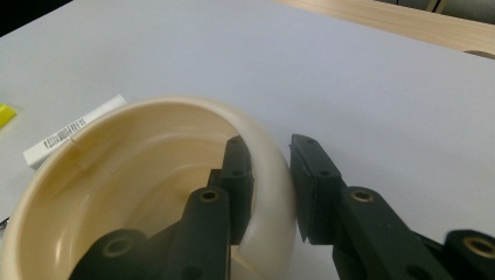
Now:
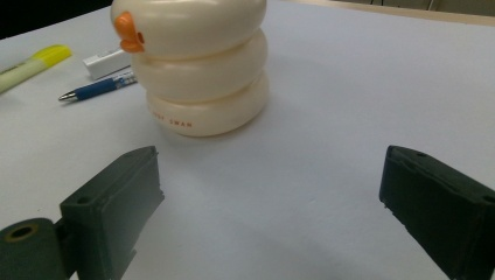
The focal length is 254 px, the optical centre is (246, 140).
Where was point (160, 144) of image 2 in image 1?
out of view
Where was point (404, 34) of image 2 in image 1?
[471, 97]
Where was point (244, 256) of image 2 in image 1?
out of view
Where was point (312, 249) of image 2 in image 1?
out of view
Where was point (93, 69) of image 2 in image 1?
[41, 167]
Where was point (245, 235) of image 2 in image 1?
out of view
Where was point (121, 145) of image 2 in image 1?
out of view
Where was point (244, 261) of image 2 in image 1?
out of view
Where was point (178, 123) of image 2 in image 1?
out of view
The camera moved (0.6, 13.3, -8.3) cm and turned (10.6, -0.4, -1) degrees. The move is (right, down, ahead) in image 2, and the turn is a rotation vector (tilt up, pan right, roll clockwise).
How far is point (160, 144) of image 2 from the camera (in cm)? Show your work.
Same point in image 1: out of view, so can't triangulate
Depth ≈ 19.8 cm
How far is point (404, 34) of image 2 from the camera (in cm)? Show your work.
Same point in image 1: (471, 97)
Lens distortion: small
With the camera's turn undone = (471, 97) rotated by (-10.6, 0.4, 1) degrees = (472, 148)
Parallax in y = 148 − 34 = 114 px
Pixels from centre = 148 − 140 = 8 px
Depth = (focal length × move down − pixels from centre × move ahead) / parallax = (254 × 13.3 − 8 × (-8.3)) / 114 = (3378.2 − (-66.4)) / 114 = 3444.6 / 114 = 30.2 cm
